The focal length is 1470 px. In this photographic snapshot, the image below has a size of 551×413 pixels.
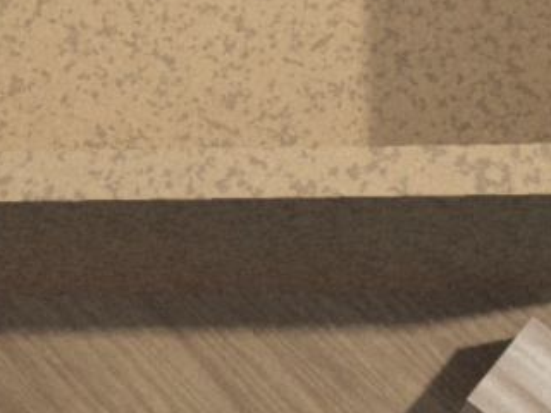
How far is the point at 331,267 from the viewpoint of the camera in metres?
0.47

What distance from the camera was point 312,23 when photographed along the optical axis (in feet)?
1.73

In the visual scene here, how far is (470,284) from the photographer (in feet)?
1.61

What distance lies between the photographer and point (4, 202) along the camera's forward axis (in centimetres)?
39.2
